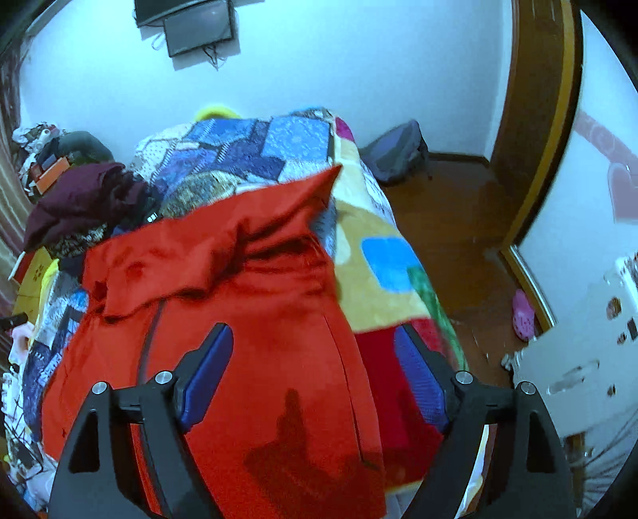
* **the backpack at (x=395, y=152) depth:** 125 centimeters
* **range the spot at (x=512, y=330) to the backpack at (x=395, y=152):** 112 centimeters
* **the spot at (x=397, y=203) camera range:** 127 centimeters
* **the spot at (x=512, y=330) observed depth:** 73 centimeters
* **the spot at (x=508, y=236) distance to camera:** 88 centimeters
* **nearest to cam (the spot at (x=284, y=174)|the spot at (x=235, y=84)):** The spot at (x=284, y=174)
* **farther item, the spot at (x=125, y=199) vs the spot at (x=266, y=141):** The spot at (x=266, y=141)
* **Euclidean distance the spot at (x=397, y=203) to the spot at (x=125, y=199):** 125 centimeters
